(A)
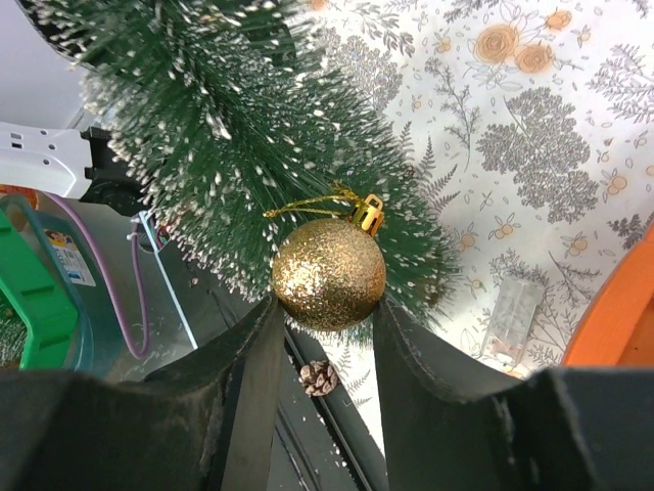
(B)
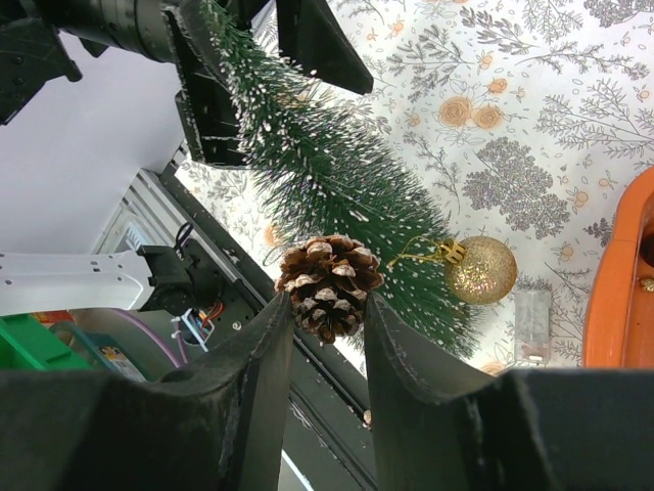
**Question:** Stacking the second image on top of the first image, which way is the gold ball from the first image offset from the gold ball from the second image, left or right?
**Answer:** Left

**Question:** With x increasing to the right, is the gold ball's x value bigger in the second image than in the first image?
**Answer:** Yes

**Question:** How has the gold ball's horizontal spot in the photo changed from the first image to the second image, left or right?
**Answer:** Right

